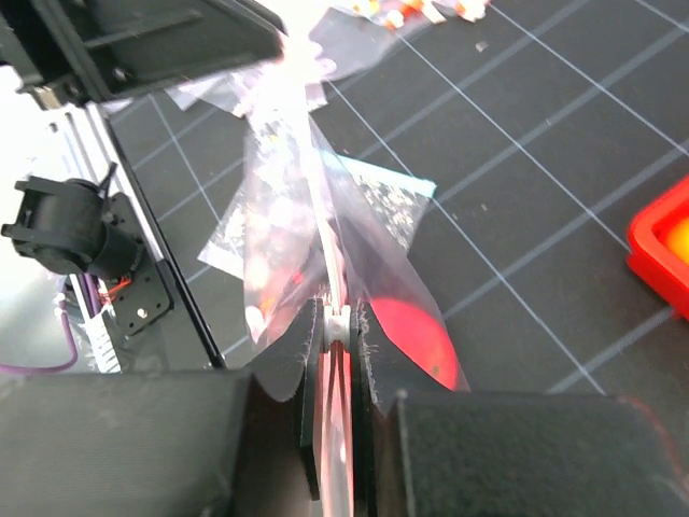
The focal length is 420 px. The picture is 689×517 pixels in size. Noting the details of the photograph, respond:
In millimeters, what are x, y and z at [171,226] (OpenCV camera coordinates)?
(-224, -40, 540)

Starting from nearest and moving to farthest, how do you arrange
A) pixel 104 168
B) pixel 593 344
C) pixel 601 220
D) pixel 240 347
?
pixel 593 344 < pixel 601 220 < pixel 240 347 < pixel 104 168

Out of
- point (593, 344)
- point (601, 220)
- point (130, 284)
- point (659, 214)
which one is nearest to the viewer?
point (659, 214)

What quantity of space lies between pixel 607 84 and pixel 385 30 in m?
0.273

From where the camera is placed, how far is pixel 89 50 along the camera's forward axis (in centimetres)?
17.3

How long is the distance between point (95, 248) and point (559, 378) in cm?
47.5

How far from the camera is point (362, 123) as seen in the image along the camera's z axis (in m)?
0.514

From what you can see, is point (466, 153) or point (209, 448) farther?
point (466, 153)

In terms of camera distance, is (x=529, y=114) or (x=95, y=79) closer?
(x=95, y=79)

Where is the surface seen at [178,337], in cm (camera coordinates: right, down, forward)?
(-19.2, 9.1, 47.9)

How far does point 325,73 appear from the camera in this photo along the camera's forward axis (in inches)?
21.60

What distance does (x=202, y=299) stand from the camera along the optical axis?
49.2 centimetres

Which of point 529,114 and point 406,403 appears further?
point 529,114

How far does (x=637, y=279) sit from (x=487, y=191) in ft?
0.528

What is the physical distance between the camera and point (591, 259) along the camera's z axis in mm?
396

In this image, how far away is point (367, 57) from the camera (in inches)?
21.33

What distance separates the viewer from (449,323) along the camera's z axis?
411 mm

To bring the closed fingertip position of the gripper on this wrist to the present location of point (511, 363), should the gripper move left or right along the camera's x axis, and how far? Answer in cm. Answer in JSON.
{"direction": "right", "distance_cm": 15.5}

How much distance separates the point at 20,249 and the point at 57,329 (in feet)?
0.543

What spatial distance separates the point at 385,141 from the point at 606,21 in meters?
0.282

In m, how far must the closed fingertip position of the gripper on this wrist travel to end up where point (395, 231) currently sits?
0.317

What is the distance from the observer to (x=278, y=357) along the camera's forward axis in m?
0.089

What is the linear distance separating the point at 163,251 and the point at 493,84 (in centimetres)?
44.8

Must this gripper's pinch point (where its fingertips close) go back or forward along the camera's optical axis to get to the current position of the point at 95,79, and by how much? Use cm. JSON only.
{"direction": "forward", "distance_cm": 3.0}

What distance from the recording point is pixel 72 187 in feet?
1.387

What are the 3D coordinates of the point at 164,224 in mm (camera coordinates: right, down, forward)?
(-235, -43, 544)

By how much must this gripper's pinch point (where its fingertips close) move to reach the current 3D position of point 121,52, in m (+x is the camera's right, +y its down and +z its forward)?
(-0.096, -0.109, 0.034)
